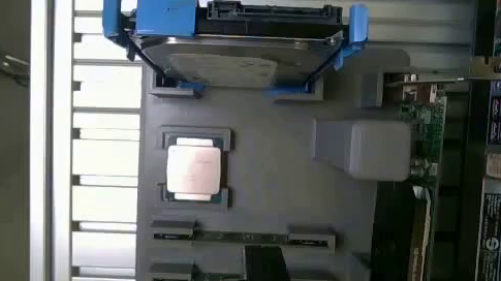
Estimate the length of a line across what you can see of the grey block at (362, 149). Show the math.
Actual size ~ 2.8 cm
Opposite edges: (362, 120), (362, 179)
Apparent size = 179 - 120 = 59 px
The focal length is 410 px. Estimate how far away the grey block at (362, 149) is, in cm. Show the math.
Depth = focal length * actual size / apparent size = 410 * 2.8 / 59 = 19.5 cm
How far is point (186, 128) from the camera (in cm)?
32.4
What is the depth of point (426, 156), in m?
0.264
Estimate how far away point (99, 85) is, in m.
0.342
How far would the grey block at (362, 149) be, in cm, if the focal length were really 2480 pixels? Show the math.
Depth = focal length * actual size / apparent size = 2480 * 2.8 / 59 = 117.7 cm
